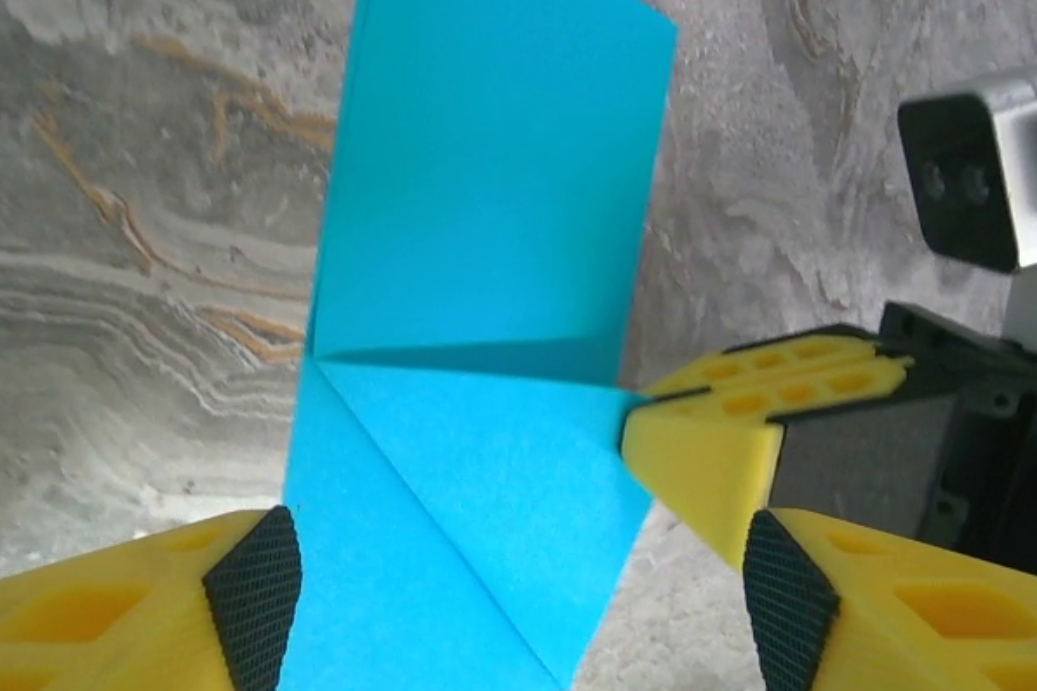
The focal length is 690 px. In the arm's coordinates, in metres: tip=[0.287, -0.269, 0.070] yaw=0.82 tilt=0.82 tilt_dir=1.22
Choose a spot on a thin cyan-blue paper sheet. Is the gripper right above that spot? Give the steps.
Thin cyan-blue paper sheet: at (465, 502)
Where the gripper would land: (319, 437)
Error right in the picture ≈ 0.034 m
Error up in the picture ≈ -0.025 m
Picture right, in the arm's axes = (cos(yaw), sin(yaw)) = (cos(0.82), sin(0.82)) = (0.682, 0.731)
Picture up, in the arm's axes = (-sin(yaw), cos(yaw)) = (-0.731, 0.682)
Move = error right · picture right + error up · picture up = 0.034 · (0.682, 0.731) + (-0.025) · (-0.731, 0.682) = (0.041, 0.008) m
New position = tip + move = (0.287, -0.269) + (0.041, 0.008) = (0.328, -0.261) m
Distance to move = √(0.041² + 0.008²) = 0.042 m
Lined up (within 0.02 m)? 0.042 ≥ 0.02, so no
